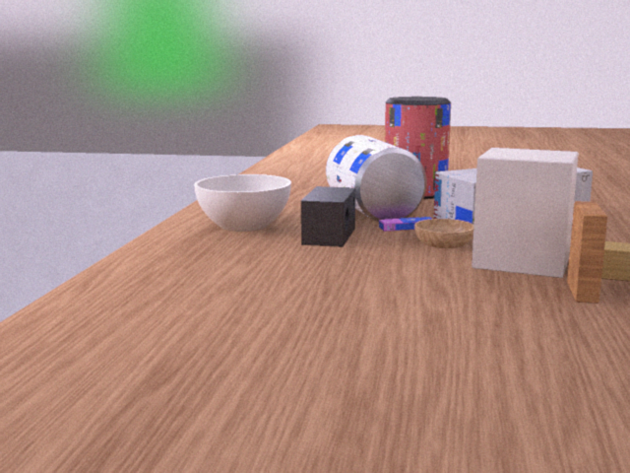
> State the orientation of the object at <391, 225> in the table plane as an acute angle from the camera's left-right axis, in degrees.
13
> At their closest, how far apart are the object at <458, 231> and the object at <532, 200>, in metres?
0.013
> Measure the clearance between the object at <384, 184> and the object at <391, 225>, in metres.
0.010
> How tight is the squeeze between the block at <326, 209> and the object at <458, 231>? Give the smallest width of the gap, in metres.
0.059
